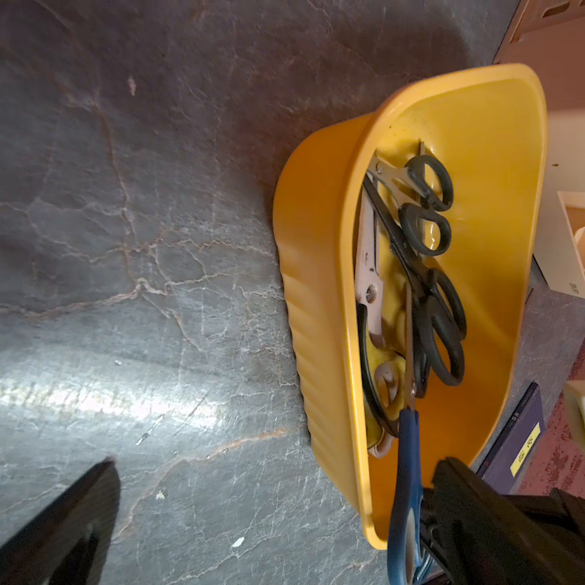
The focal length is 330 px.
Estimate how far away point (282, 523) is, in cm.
24.3
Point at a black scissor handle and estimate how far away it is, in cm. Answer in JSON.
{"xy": [411, 212], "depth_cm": 19.7}
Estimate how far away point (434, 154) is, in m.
0.222
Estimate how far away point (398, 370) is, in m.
0.237
